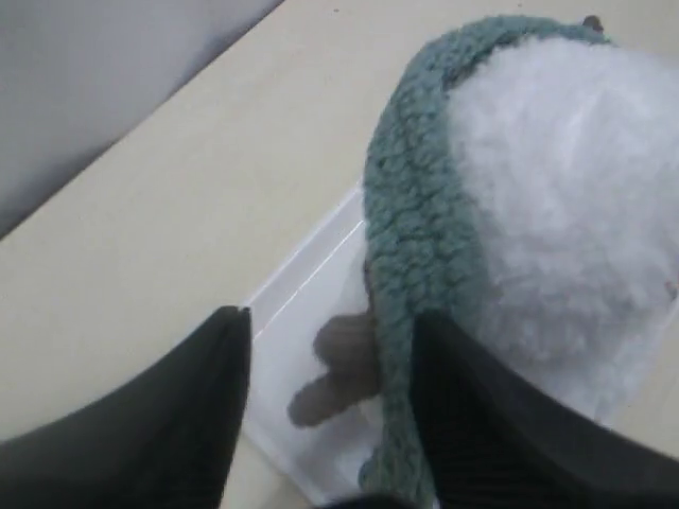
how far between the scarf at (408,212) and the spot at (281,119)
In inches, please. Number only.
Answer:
10.1
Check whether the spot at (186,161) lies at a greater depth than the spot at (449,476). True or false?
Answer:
True
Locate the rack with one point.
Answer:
No rack in this image
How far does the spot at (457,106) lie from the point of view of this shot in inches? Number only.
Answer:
6.6
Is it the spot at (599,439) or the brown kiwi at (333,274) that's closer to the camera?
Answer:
Not visible
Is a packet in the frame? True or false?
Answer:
False
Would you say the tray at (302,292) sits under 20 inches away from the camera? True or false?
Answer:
True
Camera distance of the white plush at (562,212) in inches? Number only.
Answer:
6.4
